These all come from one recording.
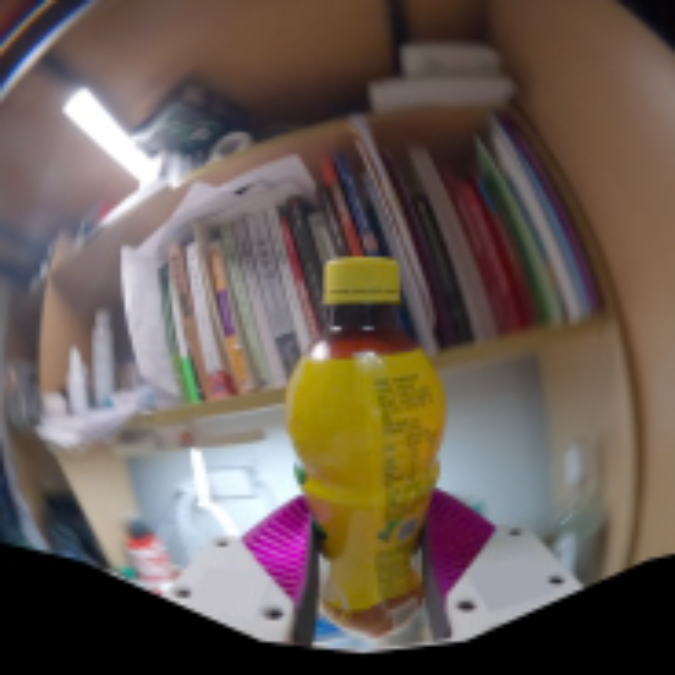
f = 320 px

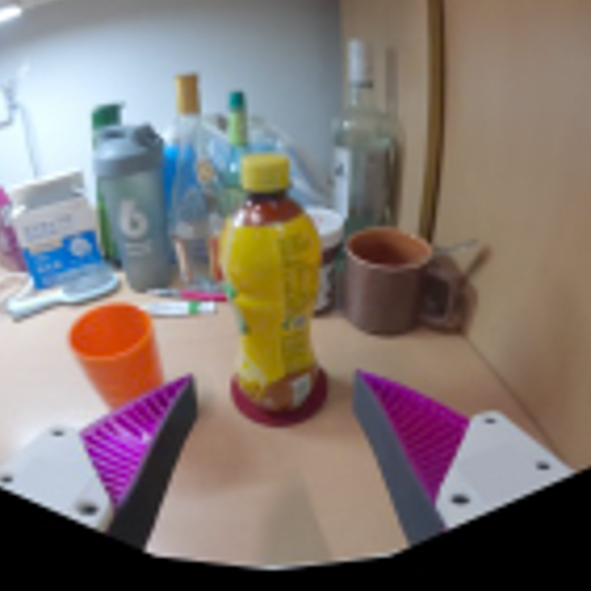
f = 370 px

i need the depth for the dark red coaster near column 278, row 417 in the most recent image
Roughly 31.0 cm
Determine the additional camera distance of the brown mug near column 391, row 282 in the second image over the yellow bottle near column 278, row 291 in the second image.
Roughly 13.6 cm
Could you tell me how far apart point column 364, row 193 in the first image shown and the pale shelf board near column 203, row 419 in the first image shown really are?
Roughly 35.1 cm
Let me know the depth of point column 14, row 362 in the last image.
Roughly 34.2 cm
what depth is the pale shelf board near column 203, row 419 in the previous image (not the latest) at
Roughly 37.1 cm
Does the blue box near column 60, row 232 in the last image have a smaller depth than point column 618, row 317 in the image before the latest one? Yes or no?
No
